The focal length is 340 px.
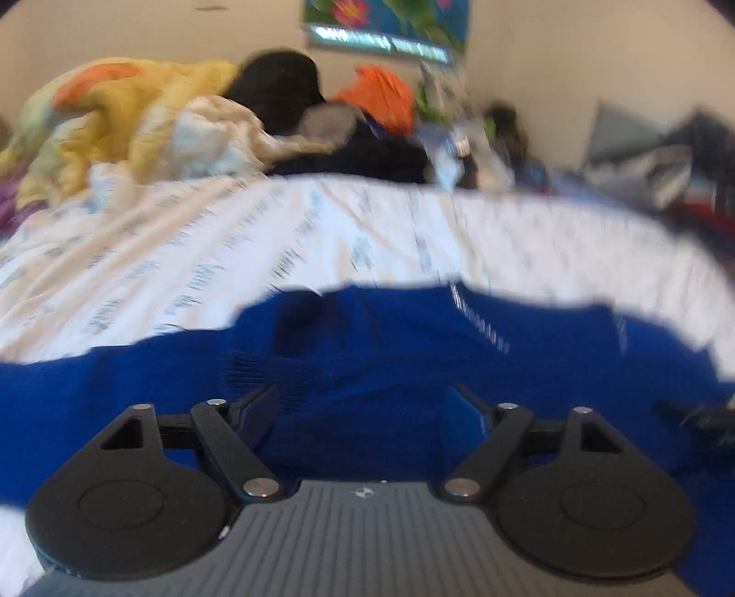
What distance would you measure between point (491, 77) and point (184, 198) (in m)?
2.722

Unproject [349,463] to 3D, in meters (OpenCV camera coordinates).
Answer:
(-0.006, 0.075, 0.153)

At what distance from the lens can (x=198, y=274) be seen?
0.274 meters

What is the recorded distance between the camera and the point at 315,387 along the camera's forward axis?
7.29 inches

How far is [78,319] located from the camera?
0.206 meters

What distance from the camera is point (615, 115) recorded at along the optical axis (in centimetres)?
149.1

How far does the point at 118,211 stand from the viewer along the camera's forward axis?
0.331m

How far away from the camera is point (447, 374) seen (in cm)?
20.6

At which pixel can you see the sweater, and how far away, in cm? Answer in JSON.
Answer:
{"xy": [368, 358], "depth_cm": 20.6}

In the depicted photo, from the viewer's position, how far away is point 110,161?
0.465m

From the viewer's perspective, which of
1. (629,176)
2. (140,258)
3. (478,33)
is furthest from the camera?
(478,33)

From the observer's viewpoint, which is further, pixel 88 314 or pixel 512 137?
pixel 512 137

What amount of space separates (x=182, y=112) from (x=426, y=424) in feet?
2.030

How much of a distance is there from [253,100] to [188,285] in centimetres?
56.5

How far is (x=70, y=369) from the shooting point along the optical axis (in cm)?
16.7

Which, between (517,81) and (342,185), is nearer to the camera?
(342,185)

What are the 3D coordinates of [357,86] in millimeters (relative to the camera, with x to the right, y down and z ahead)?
(-17, -869, 1148)

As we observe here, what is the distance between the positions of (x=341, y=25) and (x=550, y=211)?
1.847 metres
